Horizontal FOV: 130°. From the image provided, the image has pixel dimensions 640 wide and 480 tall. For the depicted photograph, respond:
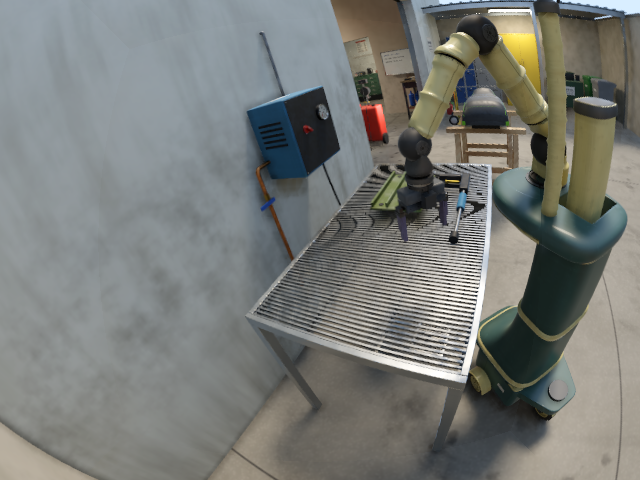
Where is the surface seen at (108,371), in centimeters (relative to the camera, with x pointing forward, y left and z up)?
(70.8, 73.1, -45.5)

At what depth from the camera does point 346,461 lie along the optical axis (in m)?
1.035

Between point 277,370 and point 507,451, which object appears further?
point 277,370

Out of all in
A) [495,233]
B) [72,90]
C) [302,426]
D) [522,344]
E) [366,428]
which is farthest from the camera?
[495,233]

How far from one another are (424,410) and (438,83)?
1360mm

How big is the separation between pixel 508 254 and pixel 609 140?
5.305 feet

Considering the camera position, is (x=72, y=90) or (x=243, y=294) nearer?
(x=72, y=90)

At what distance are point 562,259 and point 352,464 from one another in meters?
1.199

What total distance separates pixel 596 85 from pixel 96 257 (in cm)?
764.7

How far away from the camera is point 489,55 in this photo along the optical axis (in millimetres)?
453

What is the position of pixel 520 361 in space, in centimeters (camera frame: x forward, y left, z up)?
(82.2, -77.0, -46.7)

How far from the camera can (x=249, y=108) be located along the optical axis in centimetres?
115.3

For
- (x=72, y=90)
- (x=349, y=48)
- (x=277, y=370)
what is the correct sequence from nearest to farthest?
(x=72, y=90) → (x=277, y=370) → (x=349, y=48)

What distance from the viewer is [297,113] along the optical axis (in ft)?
3.603

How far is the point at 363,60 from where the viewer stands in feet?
28.814

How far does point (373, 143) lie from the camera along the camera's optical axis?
473.8 cm

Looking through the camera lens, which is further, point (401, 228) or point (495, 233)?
point (495, 233)

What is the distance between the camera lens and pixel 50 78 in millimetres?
457

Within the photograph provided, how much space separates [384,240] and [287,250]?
0.564 m

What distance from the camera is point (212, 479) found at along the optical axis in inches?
40.86

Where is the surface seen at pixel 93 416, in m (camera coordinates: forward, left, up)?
(0.629, 0.803, -0.626)

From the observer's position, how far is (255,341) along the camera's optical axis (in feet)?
4.356

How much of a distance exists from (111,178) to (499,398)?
1.797 m
